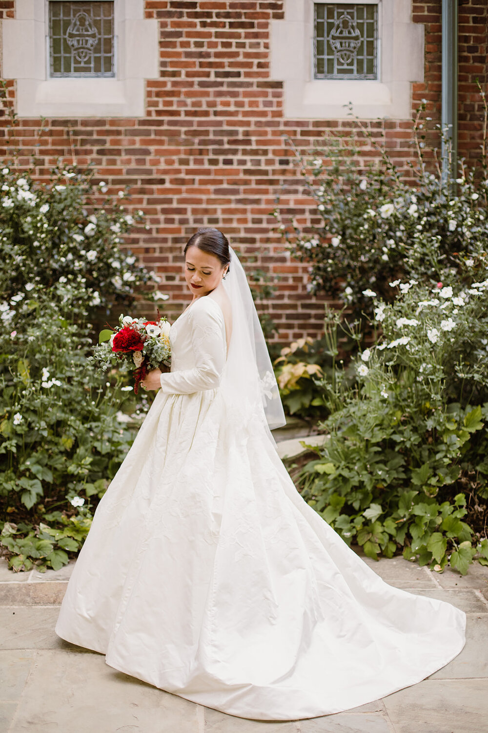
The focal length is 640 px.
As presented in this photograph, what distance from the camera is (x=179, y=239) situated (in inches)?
224

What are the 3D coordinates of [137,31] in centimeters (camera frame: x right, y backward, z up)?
(-90, -543, 284)

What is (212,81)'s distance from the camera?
18.1 feet

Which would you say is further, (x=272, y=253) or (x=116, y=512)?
(x=272, y=253)

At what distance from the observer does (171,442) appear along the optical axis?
2.72 meters

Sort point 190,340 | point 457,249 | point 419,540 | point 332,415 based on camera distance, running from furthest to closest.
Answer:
point 457,249 > point 332,415 > point 419,540 > point 190,340

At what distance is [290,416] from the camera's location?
17.2 feet

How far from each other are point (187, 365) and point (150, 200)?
10.8ft

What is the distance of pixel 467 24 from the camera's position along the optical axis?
565 cm

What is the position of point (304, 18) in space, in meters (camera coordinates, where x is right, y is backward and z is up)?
(0.53, -5.55, 3.00)

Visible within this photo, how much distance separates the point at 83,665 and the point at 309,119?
185 inches

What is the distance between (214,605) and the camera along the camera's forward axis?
2.40 m

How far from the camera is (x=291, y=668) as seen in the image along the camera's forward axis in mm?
2311

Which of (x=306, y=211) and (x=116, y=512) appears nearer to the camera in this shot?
(x=116, y=512)

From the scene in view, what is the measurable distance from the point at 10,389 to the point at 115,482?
163cm

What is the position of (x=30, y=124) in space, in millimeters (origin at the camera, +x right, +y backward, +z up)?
(-1847, -5531, 2087)

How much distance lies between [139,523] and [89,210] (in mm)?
3684

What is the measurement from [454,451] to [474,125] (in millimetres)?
3447

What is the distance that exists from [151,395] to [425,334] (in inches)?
82.7

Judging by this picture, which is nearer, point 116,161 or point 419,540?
point 419,540

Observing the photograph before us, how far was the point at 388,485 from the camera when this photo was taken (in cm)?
399

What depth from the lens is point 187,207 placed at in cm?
566

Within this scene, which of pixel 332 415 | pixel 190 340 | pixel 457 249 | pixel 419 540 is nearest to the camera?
pixel 190 340
